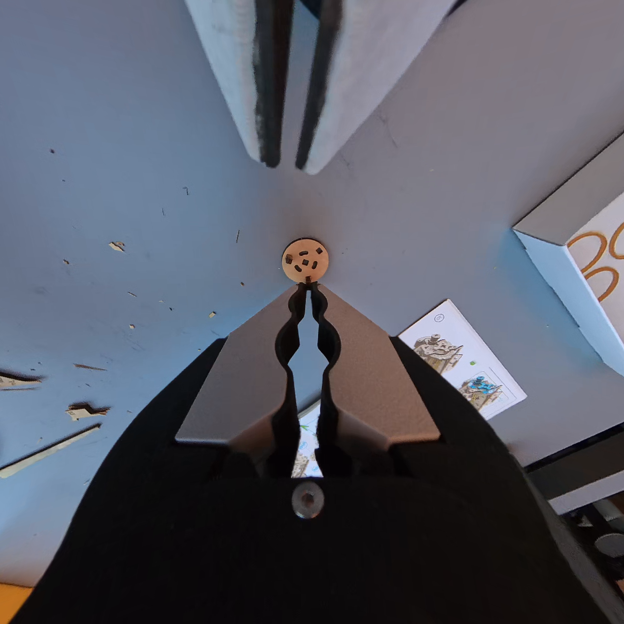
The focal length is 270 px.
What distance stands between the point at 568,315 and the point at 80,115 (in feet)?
0.98

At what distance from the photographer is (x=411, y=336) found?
0.19 meters

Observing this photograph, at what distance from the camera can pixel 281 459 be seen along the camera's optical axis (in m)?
0.23

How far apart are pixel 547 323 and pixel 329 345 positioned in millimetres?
187

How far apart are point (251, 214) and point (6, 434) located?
0.24m

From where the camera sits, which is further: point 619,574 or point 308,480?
point 619,574

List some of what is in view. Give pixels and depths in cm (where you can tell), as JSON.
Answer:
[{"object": "small round wooden disc", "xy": [305, 256], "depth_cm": 14.8}, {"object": "tiny wooden peg", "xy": [308, 278]}]

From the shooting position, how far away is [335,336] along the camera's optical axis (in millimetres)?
97

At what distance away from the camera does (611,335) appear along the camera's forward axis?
0.543 ft

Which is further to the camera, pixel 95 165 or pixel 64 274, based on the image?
pixel 64 274

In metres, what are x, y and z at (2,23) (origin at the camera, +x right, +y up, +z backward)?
(-0.109, 0.102, -0.096)

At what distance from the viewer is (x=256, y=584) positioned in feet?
0.14

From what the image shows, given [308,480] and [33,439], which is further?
[33,439]

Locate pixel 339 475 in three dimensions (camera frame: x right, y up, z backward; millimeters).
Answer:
(24, -140, -233)

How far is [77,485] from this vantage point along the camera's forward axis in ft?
0.79

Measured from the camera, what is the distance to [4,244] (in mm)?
133

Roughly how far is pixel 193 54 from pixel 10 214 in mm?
111

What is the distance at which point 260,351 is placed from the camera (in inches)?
3.56
